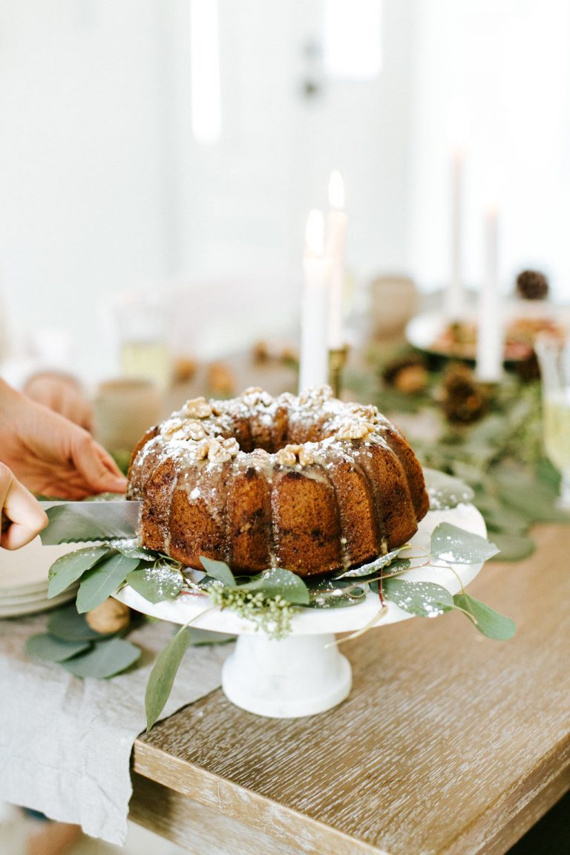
what depth is the bundt cake seen at (276, 484) at
Give it in m.
=> 1.019 meters
What's the camera depth reading for pixel (524, 665)? Give it in m.
=> 1.169 meters
Compare pixel (373, 506) with the tall white candlestick seen at (456, 208): which one is closer to the camera?
=> Pixel (373, 506)
Estimate the camera's range to the white cake stand. Give it in m.
=> 1.100 meters
